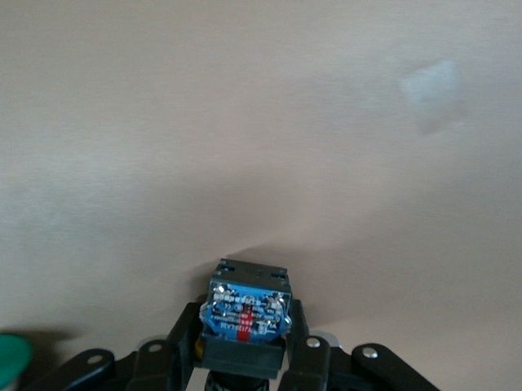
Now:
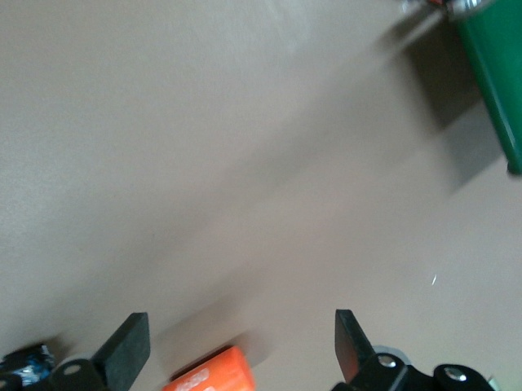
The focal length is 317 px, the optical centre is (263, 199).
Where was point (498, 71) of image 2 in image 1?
out of view
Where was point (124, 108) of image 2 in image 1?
[371, 303]
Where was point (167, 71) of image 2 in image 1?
[455, 268]
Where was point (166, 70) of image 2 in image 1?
[454, 267]
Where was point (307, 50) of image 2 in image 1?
out of view
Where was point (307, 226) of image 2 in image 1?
out of view
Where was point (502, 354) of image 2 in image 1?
out of view
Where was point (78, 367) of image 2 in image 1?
on the gripper
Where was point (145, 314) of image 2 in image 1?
on the gripper
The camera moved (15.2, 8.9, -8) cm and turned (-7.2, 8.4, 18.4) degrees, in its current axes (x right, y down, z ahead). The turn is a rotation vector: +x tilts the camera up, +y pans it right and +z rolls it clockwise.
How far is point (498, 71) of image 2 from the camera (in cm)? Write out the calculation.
In image 1: out of view, so can't triangulate
Depth by eye ≈ 24.6 cm
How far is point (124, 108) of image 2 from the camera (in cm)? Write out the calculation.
In image 1: (371, 303)
Lens distortion: small
Without the rotation = (371, 303) rotated by (7.2, -8.4, -18.4) degrees = (339, 228)
Disparity in x = 339 - 124 = 215 px
Pixels from centre = 339 - 263 = 76 px
Depth = (focal length * move right - pixels from centre * move ahead) / disparity = (317 * 15.2 - 76 * (-8)) / 215 = (4818.4 - (-608)) / 215 = 5426.4 / 215 = 25.2 cm
